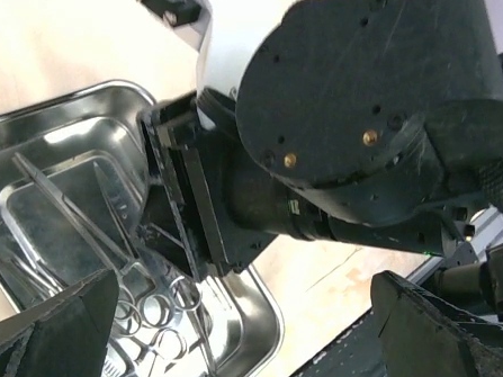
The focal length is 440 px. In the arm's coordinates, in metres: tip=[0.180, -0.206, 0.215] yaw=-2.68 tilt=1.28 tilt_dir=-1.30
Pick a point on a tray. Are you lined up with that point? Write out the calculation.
Tray: at (70, 134)
Going straight down, the gripper lands at: (95, 334)
Offset right in the picture ~ -0.038 m
Offset up in the picture ~ 0.146 m
Picture right, in the arm's axes = (cos(yaw), sin(yaw)) = (cos(-2.68), sin(-2.68)) = (-0.895, -0.445)
Picture up, in the arm's axes = (-sin(yaw), cos(yaw)) = (0.445, -0.895)
Move = offset right * picture right + offset up * picture up = -0.038 * (-0.895, -0.445) + 0.146 * (0.445, -0.895) = (0.099, -0.114) m
Goal = tip + move = (0.180, -0.206) + (0.099, -0.114) = (0.279, -0.320) m
Distance to move = sqrt(0.099**2 + (-0.114)**2) = 0.151 m
Lined up (within 0.02 m)? 0.151 >= 0.02, so no
